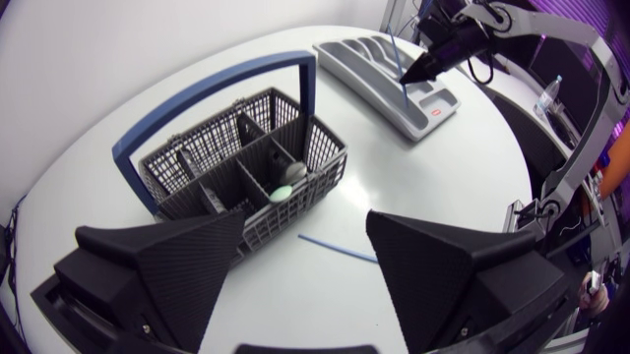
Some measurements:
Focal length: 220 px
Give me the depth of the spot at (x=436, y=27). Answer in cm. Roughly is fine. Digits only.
27
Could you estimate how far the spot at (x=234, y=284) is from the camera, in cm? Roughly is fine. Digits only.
26
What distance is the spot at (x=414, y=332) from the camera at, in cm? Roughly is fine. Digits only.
6
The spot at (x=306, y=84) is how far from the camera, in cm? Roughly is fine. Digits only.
24
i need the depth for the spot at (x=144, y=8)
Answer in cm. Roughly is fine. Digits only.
33
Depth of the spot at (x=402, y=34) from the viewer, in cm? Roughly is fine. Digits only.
121
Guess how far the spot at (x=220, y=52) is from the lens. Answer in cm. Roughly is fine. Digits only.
59
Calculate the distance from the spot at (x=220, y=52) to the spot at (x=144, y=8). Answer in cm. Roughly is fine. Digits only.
29
